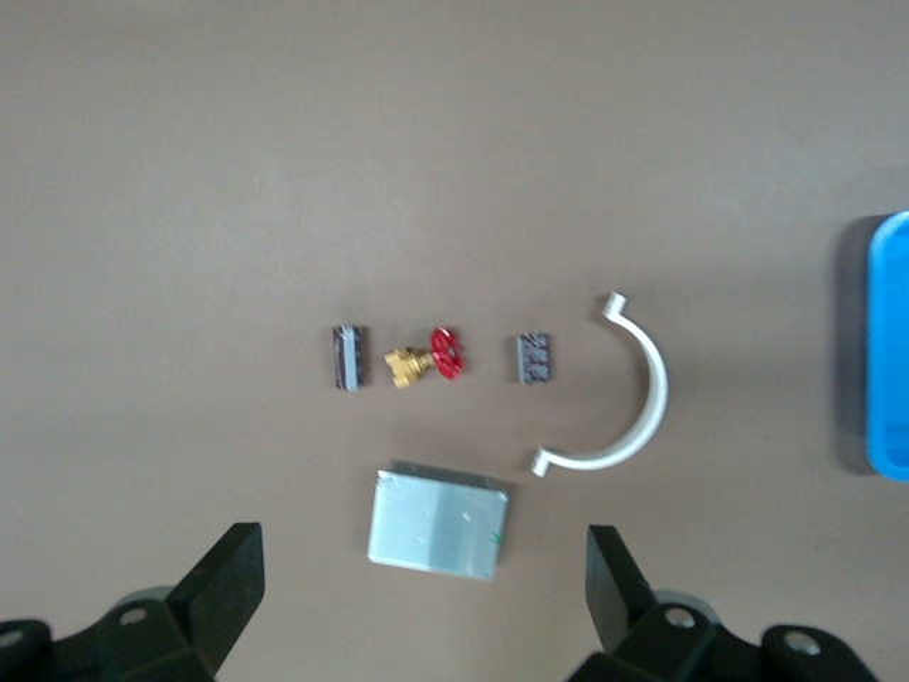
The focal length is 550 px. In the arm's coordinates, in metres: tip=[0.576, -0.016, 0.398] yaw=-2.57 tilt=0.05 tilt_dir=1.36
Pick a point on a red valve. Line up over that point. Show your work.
Red valve: at (443, 340)
Going straight down, the gripper lands at: (464, 357)
Error right in the image ≈ -0.019 m
Error up in the image ≈ 0.020 m
Image right, in the arm's axes = (cos(yaw), sin(yaw)) = (cos(-2.57), sin(-2.57)) = (-0.841, -0.541)
Image up, in the arm's axes = (-sin(yaw), cos(yaw)) = (0.541, -0.841)
Move = error right · image right + error up · image up = -0.019 · (-0.841, -0.541) + 0.020 · (0.541, -0.841) = (0.027, -0.007) m
Goal = tip + move = (0.576, -0.016) + (0.027, -0.007) = (0.603, -0.023) m
Distance to move = √(0.027² + (-0.007)²) = 0.028 m
Lined up before the move (within 0.02 m)? 0.028 ≥ 0.02, so no
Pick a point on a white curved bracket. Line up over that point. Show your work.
White curved bracket: at (645, 426)
Going straight down, the gripper lands at: (464, 357)
Error right in the image ≈ 0.180 m
Error up in the image ≈ -0.070 m
Image right, in the arm's axes = (cos(yaw), sin(yaw)) = (cos(-2.57), sin(-2.57)) = (-0.841, -0.541)
Image up, in the arm's axes = (-sin(yaw), cos(yaw)) = (0.541, -0.841)
Move = error right · image right + error up · image up = 0.180 · (-0.841, -0.541) + (-0.070) · (0.541, -0.841) = (-0.189, -0.039) m
Goal = tip + move = (0.576, -0.016) + (-0.189, -0.039) = (0.387, -0.055) m
Distance to move = √((-0.189)² + (-0.039)²) = 0.193 m
Lined up before the move (within 0.02 m)? 0.193 ≥ 0.02, so no
